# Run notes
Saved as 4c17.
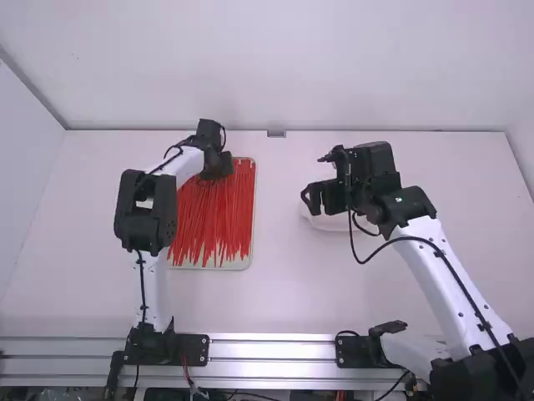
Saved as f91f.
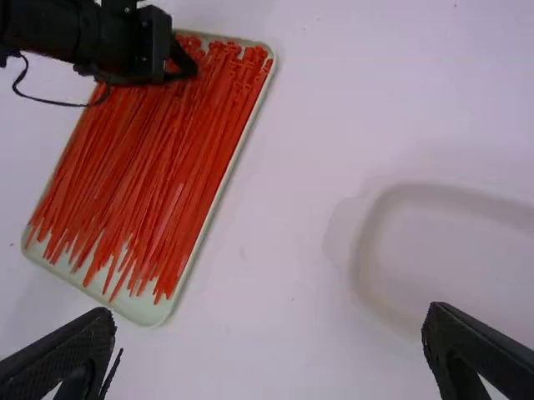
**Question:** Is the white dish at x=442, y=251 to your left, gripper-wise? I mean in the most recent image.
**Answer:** no

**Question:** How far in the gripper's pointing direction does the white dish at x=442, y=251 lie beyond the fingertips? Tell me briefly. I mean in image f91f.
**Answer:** Something like 18.7 cm.

